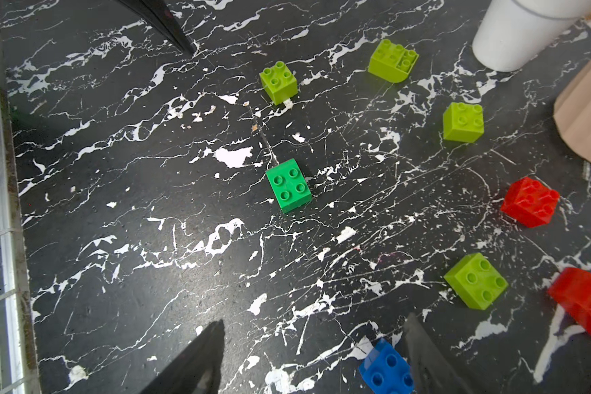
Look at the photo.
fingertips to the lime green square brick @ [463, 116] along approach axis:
186 millimetres
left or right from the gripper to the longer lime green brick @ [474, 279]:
right
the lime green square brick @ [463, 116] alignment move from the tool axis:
148 millimetres to the right, 58 millimetres up
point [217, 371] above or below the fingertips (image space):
below
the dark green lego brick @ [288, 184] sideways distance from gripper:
29 millimetres to the left
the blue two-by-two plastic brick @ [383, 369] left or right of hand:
right
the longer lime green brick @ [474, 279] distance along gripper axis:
81 millimetres
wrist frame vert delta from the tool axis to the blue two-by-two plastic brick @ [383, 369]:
94 millimetres down
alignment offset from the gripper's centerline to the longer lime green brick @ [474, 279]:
128 millimetres to the right, 48 millimetres down
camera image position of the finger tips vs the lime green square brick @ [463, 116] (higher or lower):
lower
